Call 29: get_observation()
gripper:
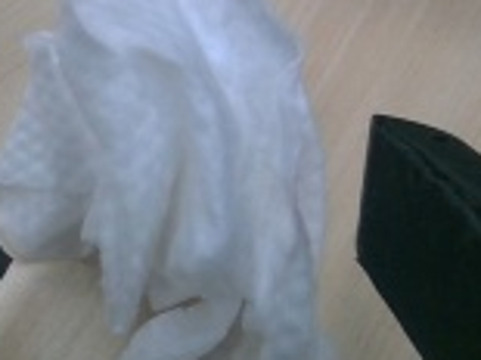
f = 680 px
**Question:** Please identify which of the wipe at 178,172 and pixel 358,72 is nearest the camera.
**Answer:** Going with the wipe at 178,172.

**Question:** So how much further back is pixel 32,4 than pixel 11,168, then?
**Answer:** by 4.1 centimeters

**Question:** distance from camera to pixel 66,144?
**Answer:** Its depth is about 10.4 centimeters.

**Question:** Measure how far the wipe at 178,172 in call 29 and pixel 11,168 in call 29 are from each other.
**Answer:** Best guess: 3.4 centimeters.

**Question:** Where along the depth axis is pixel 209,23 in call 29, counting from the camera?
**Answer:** It's 10.0 centimeters away.

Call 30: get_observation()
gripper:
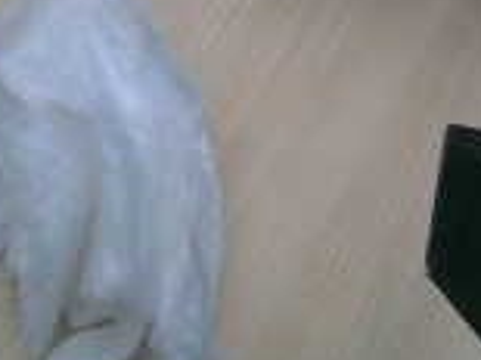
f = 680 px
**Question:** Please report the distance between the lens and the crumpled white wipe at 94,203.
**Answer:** About 11.7 centimeters.

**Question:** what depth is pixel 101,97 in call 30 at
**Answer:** Depth: 11.7 centimeters.

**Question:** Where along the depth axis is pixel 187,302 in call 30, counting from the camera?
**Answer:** Estimated at 12.2 centimeters.

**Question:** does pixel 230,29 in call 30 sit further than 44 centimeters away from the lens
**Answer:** No

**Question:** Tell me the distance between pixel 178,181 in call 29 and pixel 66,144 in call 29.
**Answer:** roughly 1.9 centimeters

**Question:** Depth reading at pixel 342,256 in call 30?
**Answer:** It's roughly 17.8 centimeters from the lens.

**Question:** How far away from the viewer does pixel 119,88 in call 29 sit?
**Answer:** 9.6 centimeters from the camera.

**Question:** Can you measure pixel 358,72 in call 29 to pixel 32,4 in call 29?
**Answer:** 8.4 centimeters

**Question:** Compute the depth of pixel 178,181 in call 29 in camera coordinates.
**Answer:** 10.7 centimeters, roughly.

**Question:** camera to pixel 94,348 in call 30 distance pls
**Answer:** Looks like 13.1 centimeters.

